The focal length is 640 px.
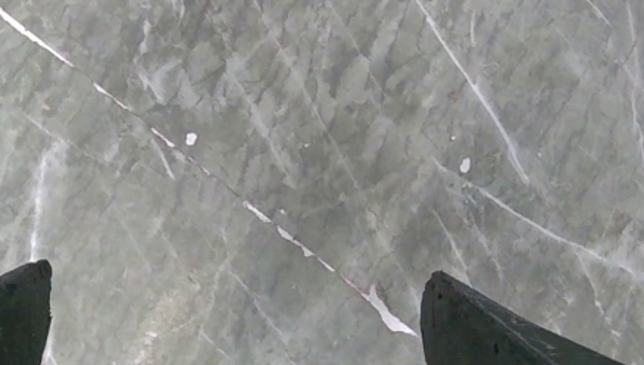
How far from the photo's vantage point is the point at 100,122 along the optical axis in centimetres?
33.0

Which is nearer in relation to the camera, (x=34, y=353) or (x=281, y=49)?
(x=34, y=353)

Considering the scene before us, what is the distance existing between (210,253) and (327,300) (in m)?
0.06

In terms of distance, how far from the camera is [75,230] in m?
0.32

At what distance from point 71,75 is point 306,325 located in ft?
0.60

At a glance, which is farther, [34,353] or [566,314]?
[566,314]

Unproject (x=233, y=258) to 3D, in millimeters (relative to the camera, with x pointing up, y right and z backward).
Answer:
(-39, -46, -325)

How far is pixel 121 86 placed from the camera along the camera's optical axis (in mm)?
333

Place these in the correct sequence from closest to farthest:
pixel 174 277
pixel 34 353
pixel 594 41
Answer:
pixel 34 353
pixel 174 277
pixel 594 41

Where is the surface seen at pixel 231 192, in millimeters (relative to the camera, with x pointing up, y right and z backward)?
(-5, -48, -329)

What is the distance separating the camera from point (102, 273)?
0.32 metres

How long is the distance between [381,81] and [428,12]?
1.77 inches

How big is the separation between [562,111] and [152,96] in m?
0.21

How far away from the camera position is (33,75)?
0.33 meters

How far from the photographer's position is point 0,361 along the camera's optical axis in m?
0.11

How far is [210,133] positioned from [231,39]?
0.05 meters

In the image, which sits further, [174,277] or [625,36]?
[625,36]

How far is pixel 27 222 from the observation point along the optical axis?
1.058ft

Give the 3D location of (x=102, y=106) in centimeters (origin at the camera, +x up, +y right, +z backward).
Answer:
(4.1, -11.8, -33.2)

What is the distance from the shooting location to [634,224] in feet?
1.10

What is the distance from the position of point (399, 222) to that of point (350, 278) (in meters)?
0.04

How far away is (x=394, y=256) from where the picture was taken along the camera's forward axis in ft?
1.08

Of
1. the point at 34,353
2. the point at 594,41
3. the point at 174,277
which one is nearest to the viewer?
the point at 34,353
